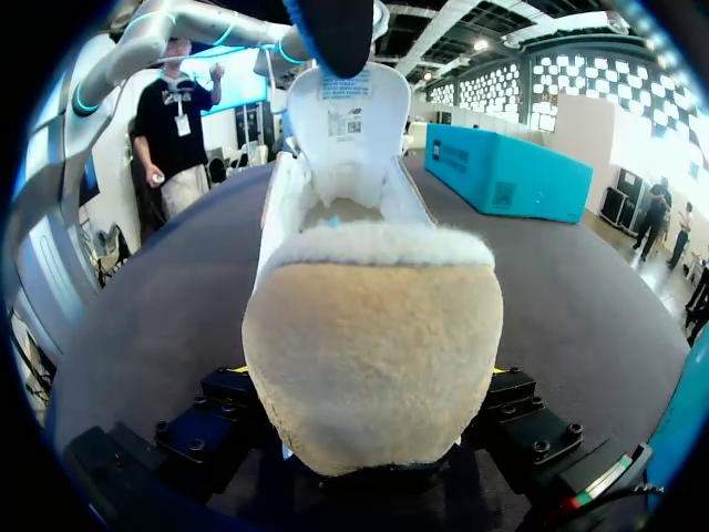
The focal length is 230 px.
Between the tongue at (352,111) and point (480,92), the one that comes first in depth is the tongue at (352,111).
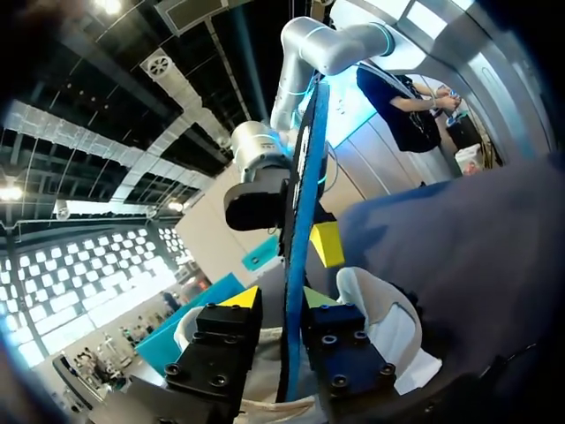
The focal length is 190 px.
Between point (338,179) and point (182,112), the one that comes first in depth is point (338,179).
